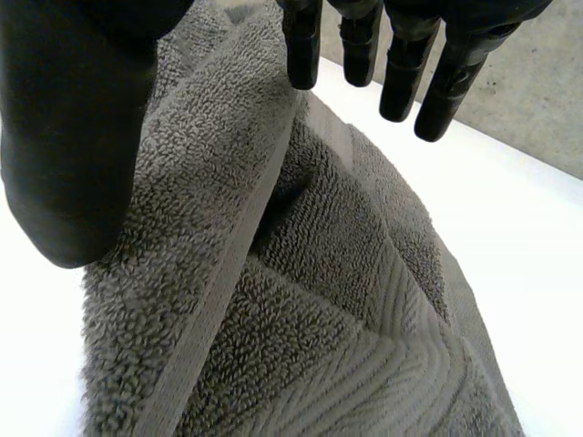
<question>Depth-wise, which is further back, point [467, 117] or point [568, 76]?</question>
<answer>Point [467, 117], by depth.</answer>
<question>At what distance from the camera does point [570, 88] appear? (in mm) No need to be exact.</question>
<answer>Depth: 537 millimeters.</answer>
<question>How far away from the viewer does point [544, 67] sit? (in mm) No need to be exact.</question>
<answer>About 546 millimeters.</answer>
